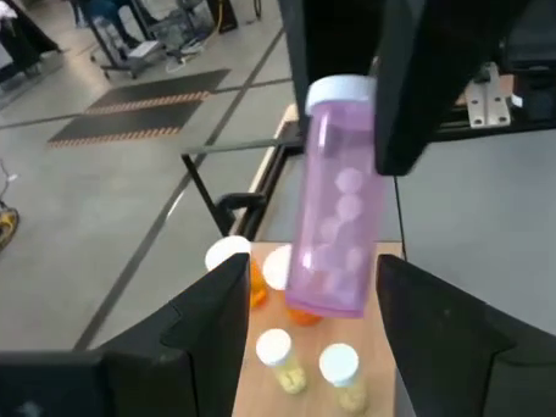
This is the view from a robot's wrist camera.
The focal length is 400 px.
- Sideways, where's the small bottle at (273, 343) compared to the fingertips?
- My estimate is 1.5 cm left.
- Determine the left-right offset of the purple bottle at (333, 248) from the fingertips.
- From here, 0.4 cm right.
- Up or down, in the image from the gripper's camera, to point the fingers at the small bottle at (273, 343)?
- Shift down.
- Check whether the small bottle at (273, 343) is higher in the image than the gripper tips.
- No.
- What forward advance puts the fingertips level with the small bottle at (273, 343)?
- Around 13.8 cm forward.
